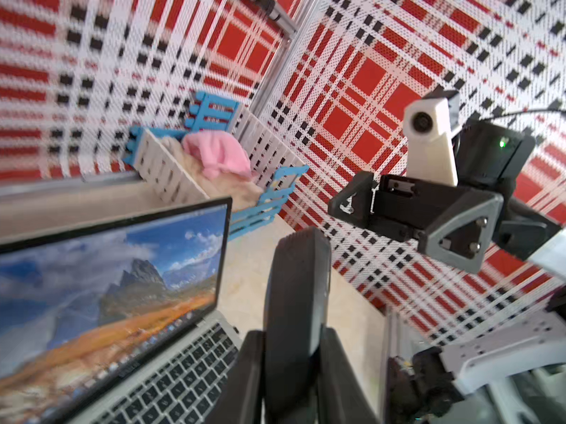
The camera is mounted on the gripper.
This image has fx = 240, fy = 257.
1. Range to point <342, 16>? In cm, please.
65.0 cm
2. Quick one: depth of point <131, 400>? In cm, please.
29.3 cm
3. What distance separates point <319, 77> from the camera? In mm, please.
712 mm
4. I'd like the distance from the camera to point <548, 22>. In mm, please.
493 mm
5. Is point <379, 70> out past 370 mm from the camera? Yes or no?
Yes
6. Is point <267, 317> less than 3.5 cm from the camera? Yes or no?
No
